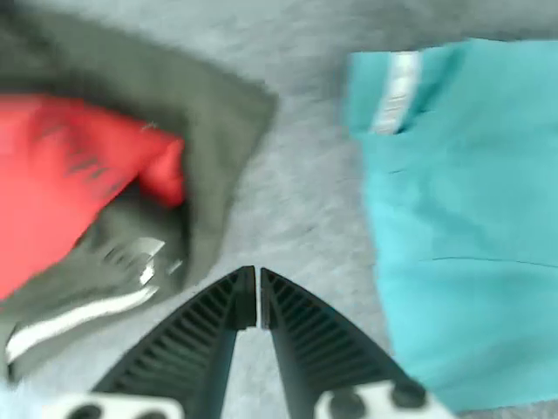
I need the actual distance from the spot at pixel (532, 91) to the spot at pixel (110, 47), not the on-screen one. -> About 0.222 m.
the spot at pixel (135, 221) further than 0.091 m from cam -> yep
How far is the spot at pixel (344, 290) from where the picture was taken? -> It's about 0.235 m away.
